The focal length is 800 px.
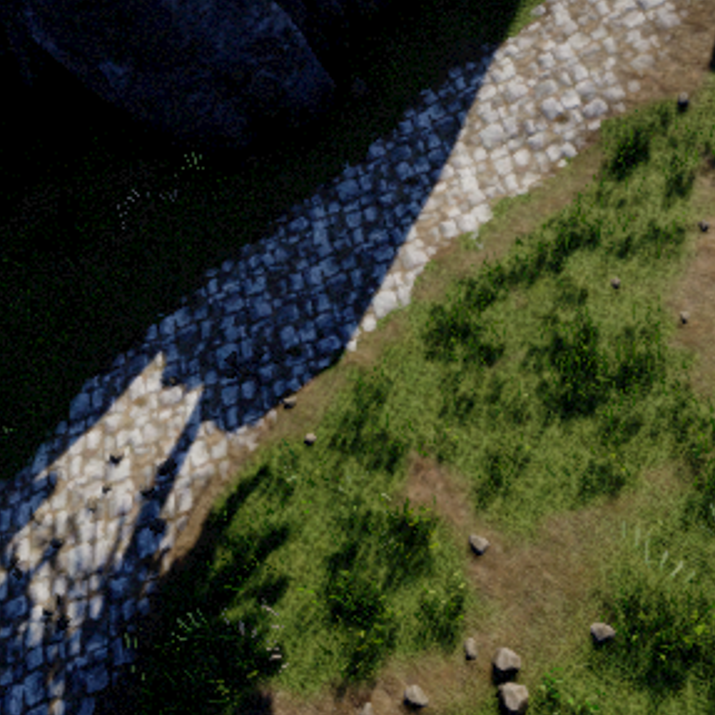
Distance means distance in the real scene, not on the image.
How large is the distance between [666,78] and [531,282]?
4.54m

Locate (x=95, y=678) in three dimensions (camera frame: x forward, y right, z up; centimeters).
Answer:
(1107, -363, -435)

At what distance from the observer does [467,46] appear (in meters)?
15.7

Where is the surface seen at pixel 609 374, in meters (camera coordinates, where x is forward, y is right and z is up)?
(11.67, 3.48, -0.18)

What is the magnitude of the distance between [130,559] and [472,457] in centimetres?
522

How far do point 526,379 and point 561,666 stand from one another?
383 centimetres

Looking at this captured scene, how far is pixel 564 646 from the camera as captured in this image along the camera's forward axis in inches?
396

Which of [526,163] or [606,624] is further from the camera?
[526,163]

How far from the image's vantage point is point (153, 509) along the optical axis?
1219 centimetres

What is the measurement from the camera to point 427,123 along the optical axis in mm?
15041

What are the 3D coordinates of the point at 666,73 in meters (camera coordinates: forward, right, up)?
(13.84, 5.24, 4.94)

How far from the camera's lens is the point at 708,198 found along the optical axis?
12787mm

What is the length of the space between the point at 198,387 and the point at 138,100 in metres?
5.85

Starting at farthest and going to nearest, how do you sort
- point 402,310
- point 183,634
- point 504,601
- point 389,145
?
point 389,145, point 402,310, point 183,634, point 504,601

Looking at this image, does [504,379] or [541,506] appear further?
[504,379]

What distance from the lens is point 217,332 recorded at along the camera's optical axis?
44.8ft

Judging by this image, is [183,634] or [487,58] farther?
[487,58]

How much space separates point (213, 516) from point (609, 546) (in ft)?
17.8

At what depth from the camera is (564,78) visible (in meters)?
14.3

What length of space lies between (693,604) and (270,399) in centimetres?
634

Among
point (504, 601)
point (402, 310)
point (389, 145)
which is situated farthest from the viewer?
point (389, 145)

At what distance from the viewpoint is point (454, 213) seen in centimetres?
1380

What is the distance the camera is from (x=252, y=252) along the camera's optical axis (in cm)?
1442
